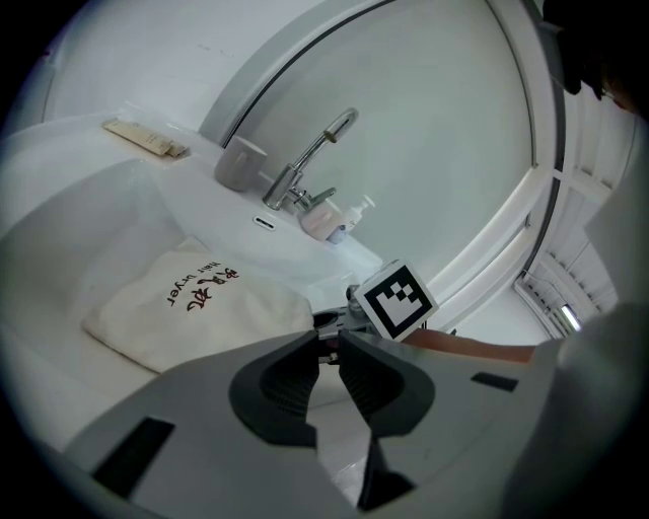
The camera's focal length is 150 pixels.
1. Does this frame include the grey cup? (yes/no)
yes
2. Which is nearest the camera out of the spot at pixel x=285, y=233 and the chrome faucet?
chrome faucet
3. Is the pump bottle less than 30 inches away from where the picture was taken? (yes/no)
yes
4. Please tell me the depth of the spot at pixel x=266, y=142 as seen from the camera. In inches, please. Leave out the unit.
15.8
